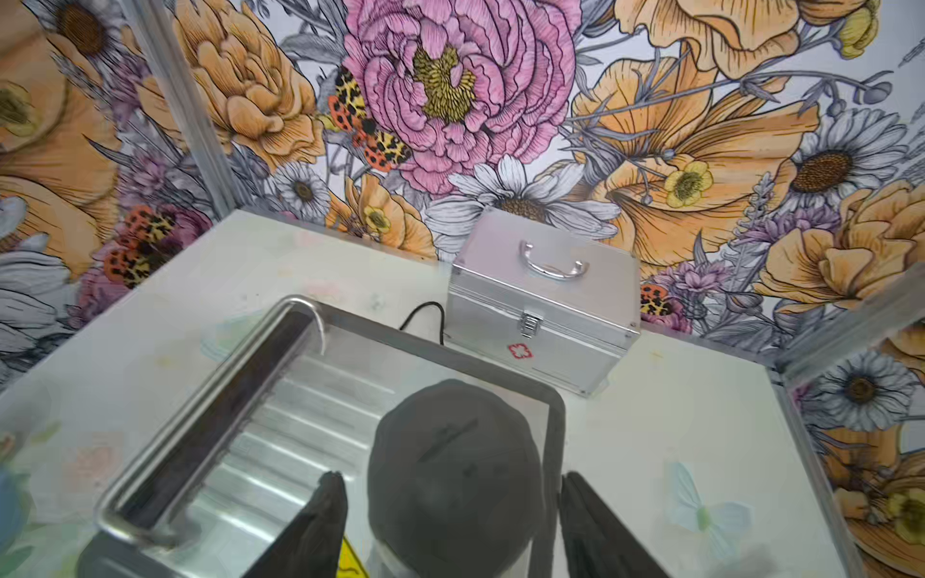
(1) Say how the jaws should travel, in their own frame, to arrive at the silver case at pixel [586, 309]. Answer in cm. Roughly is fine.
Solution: Right by 17 cm, down by 11 cm, forward by 31 cm
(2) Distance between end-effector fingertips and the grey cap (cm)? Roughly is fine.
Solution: About 3 cm
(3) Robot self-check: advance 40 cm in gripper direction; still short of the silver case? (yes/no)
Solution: No
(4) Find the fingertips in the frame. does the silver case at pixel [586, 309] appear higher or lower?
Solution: Higher
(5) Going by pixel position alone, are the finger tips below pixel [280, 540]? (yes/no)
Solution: No
